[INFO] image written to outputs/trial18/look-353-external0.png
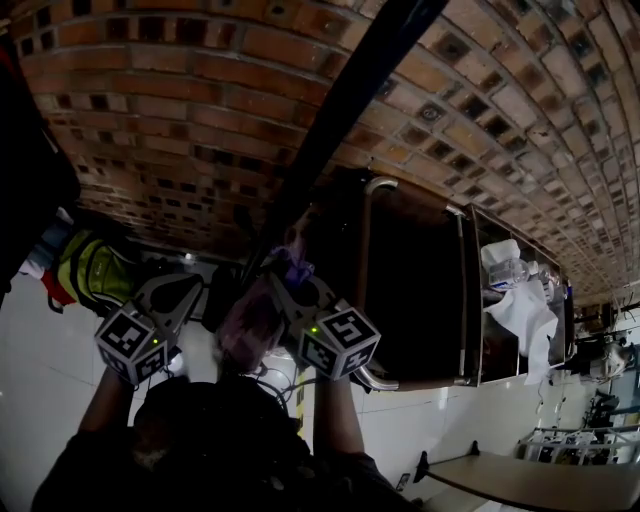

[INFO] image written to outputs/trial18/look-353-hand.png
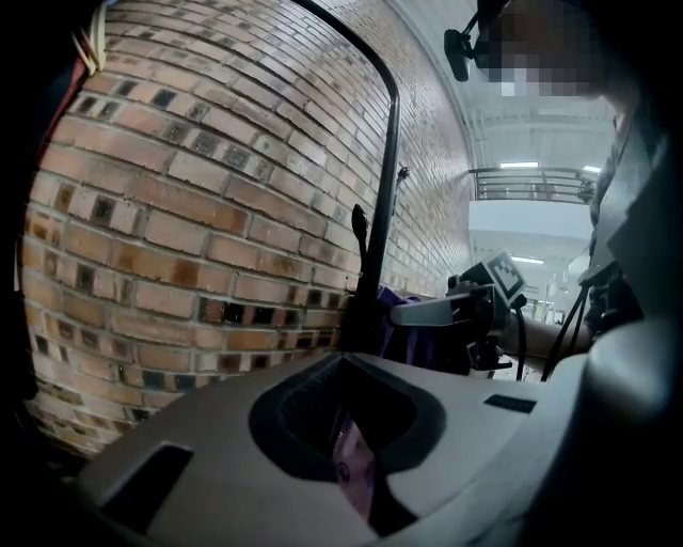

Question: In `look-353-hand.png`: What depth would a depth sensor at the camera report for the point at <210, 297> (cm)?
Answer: 26.3 centimeters

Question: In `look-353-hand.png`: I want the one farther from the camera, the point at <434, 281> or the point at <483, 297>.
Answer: The point at <434, 281>

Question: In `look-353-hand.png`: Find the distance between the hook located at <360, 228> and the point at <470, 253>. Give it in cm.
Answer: 403.9 centimeters

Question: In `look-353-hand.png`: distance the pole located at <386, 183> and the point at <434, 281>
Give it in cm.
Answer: 120.4 centimeters

